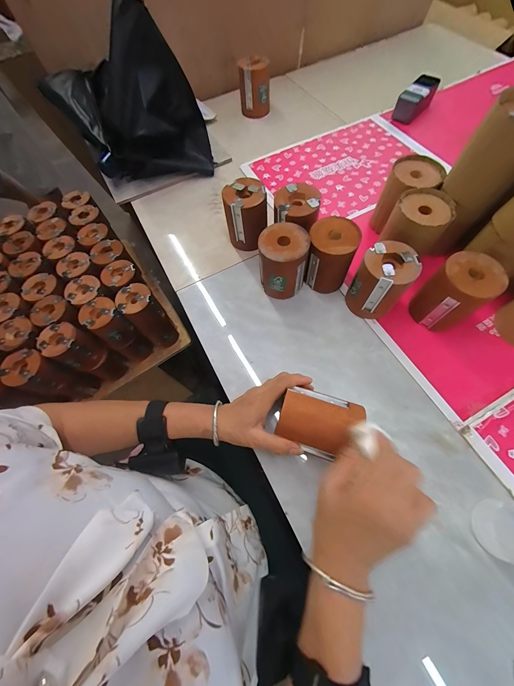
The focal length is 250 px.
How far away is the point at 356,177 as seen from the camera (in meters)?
0.594

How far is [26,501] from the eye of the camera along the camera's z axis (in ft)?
0.593

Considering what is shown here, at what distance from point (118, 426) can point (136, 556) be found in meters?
0.180

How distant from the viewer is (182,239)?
0.539 meters

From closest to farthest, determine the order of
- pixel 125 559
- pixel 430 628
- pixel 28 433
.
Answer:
1. pixel 125 559
2. pixel 28 433
3. pixel 430 628

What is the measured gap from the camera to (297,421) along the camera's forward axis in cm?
30.6

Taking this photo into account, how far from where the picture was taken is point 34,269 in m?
0.614

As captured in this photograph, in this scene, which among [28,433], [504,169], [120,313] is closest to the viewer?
[28,433]

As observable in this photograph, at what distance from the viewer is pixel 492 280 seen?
1.124 feet

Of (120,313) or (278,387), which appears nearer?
(278,387)

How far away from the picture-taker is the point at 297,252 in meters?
0.381

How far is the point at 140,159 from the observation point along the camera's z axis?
0.568 metres

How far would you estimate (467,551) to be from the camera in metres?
0.306

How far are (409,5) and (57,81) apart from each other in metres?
1.147

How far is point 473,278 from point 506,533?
1.025 feet

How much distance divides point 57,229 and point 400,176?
79.8 centimetres

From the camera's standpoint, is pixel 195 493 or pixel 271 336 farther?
pixel 271 336

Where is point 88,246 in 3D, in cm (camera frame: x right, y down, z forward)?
(-42.7, -24.4, 64.0)

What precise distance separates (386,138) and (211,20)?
0.550 metres

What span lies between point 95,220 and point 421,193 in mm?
753

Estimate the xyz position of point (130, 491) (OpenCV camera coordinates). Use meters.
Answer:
(-0.110, 0.130, 0.221)

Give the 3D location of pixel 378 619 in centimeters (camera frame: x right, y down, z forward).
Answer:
(13.6, 30.9, 28.2)
